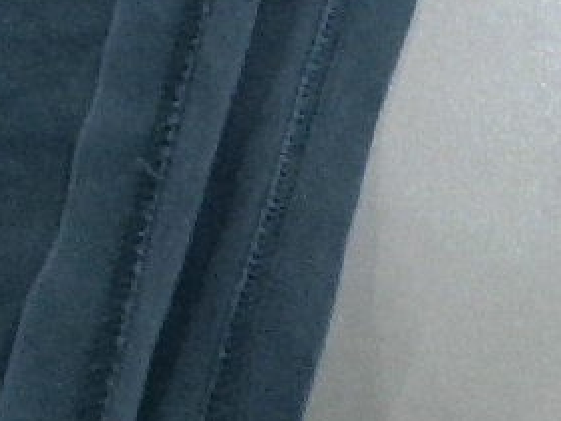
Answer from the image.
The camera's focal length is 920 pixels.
Need depth of pixel (223, 86) from the camera. (in millimetres) Tell me briefly. -> 209 millimetres from the camera.
Next, the distance between pixel (394, 257) and pixel (223, 86). (in millimetres) Tell me briefly. -> Estimated: 55 millimetres.
Estimate the distance between the camera and pixel (468, 114). (in millimetres) Tell me briefly. -> I'd estimate 224 millimetres.
Can you tell how far pixel (349, 163) is from the camera? (in millimetres) Tell me briefly. -> Somewhere near 213 millimetres.
Find the distance between pixel (2, 249) and the camera. (in millimetres) Tell me briefly. -> 196 millimetres, roughly.
How far from the camera would you say pixel (496, 332) is? (in millimetres) Tell me briefly. -> The camera is 211 millimetres from pixel (496, 332).
